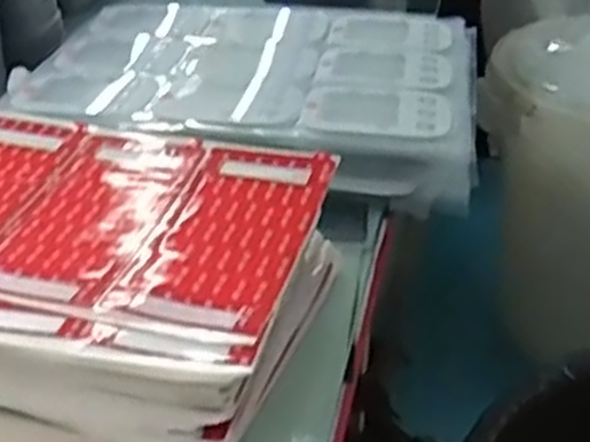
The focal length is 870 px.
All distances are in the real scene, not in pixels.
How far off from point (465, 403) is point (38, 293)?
1538mm

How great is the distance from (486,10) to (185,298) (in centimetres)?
155.0

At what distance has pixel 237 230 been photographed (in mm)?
587

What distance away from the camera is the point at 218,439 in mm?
503

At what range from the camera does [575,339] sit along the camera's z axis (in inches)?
70.32

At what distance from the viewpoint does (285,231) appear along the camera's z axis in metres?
0.581

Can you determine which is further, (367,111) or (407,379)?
(407,379)

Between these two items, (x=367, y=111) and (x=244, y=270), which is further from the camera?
(x=367, y=111)

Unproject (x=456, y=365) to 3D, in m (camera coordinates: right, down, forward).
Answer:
(0.348, 0.313, 1.906)

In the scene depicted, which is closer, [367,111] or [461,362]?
[367,111]

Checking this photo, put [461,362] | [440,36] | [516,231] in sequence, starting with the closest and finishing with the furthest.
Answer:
[440,36]
[516,231]
[461,362]

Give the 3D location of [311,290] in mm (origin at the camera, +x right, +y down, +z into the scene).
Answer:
(12, 51, 646)

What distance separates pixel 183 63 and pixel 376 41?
208 mm

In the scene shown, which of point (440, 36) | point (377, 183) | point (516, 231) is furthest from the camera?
point (516, 231)

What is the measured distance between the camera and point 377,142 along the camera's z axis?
2.368ft

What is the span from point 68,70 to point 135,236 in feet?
1.093

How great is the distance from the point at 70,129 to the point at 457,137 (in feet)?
1.037

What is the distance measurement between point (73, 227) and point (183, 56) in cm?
29.9

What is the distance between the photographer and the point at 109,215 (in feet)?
1.990

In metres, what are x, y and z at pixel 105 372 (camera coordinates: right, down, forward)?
(-0.106, 0.085, 0.484)

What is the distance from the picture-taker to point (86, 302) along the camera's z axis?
20.64 inches

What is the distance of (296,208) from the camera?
1.986 feet

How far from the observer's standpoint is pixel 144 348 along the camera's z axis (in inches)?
19.05
